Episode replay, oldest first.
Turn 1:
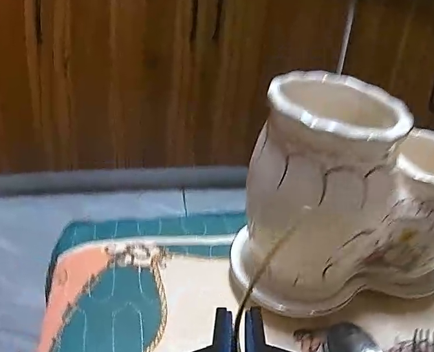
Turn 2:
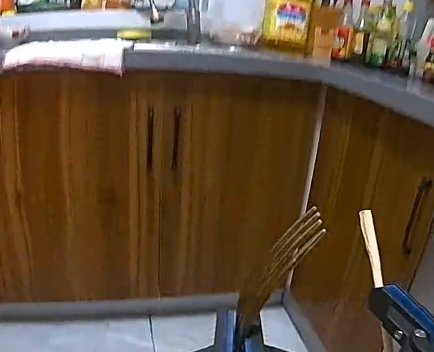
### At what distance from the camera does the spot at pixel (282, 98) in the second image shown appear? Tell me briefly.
Around 98.4 cm.

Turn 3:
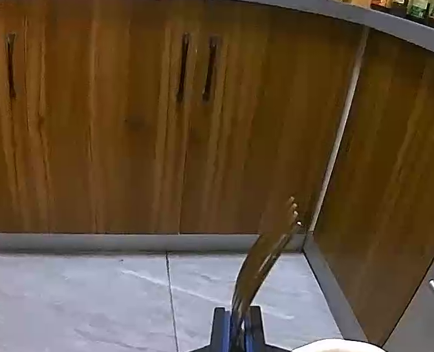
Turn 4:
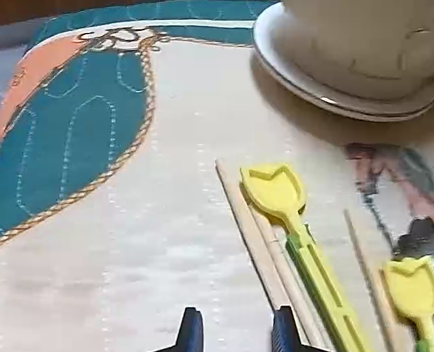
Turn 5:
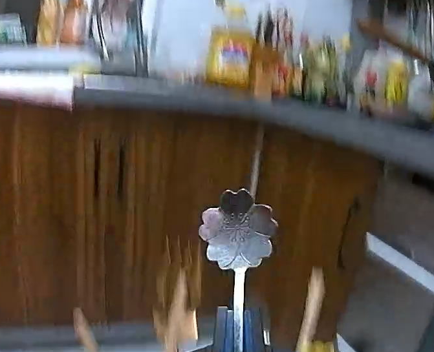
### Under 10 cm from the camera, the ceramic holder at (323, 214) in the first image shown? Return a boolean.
false

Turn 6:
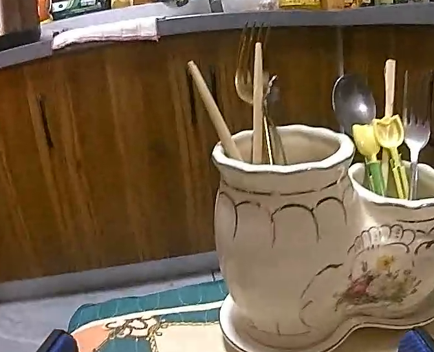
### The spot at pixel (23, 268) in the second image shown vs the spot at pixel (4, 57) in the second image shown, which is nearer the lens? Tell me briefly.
The spot at pixel (4, 57) in the second image shown sits closer.

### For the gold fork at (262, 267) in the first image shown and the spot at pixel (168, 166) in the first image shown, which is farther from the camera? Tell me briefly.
The spot at pixel (168, 166) in the first image shown is more distant.

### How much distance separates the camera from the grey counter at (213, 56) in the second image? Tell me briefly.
I'd estimate 88.6 cm.

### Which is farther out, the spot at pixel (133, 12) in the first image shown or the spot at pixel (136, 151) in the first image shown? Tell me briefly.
The more distant is the spot at pixel (136, 151) in the first image shown.

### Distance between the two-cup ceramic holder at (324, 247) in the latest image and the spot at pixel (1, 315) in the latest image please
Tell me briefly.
About 127.4 cm.

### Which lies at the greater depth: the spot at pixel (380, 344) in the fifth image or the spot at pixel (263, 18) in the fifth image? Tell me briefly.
That would be the spot at pixel (263, 18) in the fifth image.

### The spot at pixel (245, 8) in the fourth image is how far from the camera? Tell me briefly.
Estimated at 24.5 cm.

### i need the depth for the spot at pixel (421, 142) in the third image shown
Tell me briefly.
It's 70.9 cm away.

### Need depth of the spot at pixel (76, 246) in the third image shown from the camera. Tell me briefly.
I'd say 110.0 cm.

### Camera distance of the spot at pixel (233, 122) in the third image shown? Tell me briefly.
98.6 cm from the camera.

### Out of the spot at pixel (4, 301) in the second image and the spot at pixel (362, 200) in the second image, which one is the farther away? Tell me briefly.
The spot at pixel (4, 301) in the second image, by depth.

